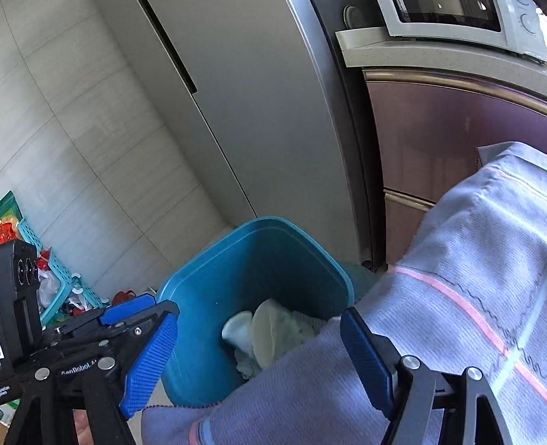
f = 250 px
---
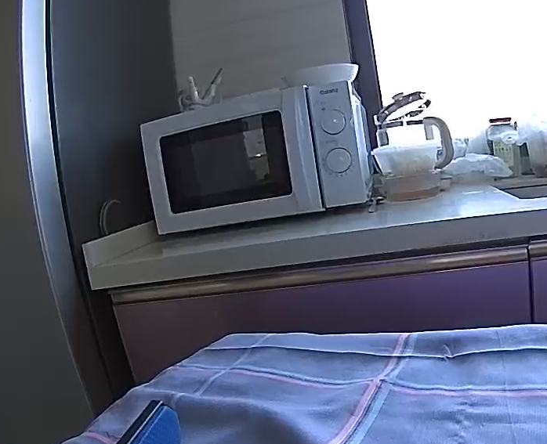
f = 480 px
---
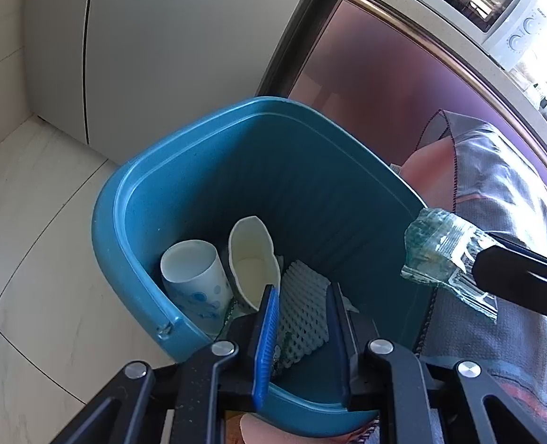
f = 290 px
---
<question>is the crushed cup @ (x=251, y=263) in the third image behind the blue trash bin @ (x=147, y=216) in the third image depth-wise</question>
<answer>yes</answer>
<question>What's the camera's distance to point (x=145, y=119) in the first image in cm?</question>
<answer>The camera is 102.0 centimeters from point (x=145, y=119) in the first image.</answer>
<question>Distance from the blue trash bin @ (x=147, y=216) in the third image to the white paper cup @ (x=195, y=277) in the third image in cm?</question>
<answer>Around 6.9 centimeters.</answer>
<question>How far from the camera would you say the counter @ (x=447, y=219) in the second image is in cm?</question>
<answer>Its depth is about 67.3 centimeters.</answer>
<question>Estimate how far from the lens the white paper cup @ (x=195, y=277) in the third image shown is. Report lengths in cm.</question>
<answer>Around 22.7 centimeters.</answer>
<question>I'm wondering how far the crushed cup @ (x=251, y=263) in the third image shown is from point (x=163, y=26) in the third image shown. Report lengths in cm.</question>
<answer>Straight line: 52.5 centimeters.</answer>
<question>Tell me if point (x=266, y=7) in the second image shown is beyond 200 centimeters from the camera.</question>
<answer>no</answer>
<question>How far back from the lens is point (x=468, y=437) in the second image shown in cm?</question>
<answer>28.3 centimeters.</answer>
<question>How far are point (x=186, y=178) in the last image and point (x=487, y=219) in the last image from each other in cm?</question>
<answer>Roughly 22.0 centimeters in a straight line.</answer>
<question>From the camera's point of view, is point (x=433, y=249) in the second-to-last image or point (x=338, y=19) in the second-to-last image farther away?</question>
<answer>Point (x=338, y=19) in the second-to-last image is further away.</answer>
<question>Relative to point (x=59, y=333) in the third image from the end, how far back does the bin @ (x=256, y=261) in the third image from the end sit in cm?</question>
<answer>Depth difference is 19.7 centimeters.</answer>
